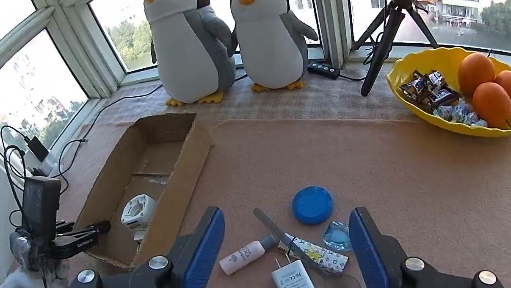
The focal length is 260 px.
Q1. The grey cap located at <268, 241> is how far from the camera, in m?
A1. 0.293

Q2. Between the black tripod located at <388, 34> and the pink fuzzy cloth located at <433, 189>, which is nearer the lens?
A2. pink fuzzy cloth

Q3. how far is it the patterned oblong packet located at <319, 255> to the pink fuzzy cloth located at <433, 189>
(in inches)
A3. 6.7

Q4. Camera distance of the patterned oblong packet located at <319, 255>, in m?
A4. 0.275

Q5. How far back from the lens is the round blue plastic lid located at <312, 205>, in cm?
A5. 31.5

